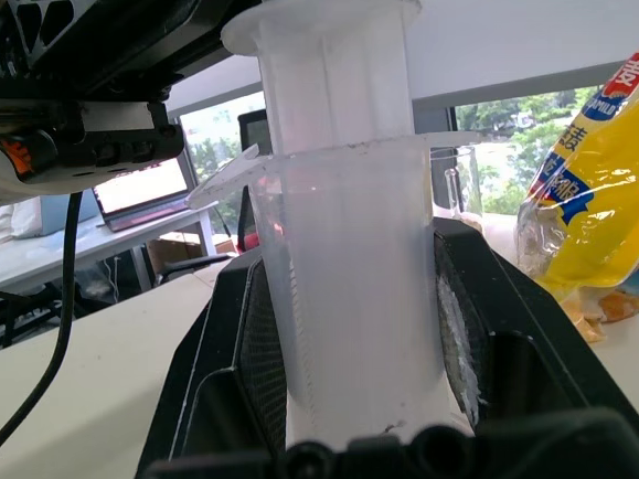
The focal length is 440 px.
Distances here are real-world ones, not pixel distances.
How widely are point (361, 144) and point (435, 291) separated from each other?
0.103ft

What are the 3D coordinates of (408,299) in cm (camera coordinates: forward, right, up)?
(7.9, 1.6, -1.1)

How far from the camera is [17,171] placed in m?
0.107

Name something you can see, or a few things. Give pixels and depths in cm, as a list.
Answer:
- barrel (348, 317): 7.8 cm

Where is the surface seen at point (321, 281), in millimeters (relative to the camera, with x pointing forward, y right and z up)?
(77, 0, -7)

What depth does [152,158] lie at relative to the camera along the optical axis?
12.8cm

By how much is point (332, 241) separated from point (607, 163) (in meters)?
0.245

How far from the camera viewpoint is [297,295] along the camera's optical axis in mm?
80

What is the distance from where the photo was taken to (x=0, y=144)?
10.4cm

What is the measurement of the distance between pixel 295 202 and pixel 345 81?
0.072 ft

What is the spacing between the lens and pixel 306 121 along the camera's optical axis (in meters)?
0.074

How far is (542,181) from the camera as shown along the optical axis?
0.305 metres

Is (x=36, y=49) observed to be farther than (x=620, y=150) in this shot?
No

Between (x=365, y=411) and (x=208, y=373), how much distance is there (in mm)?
36

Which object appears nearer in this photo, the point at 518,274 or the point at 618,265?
the point at 518,274

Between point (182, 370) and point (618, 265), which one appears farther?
point (618, 265)

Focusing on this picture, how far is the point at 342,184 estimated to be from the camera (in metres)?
0.072

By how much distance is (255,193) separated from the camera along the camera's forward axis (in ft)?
0.259
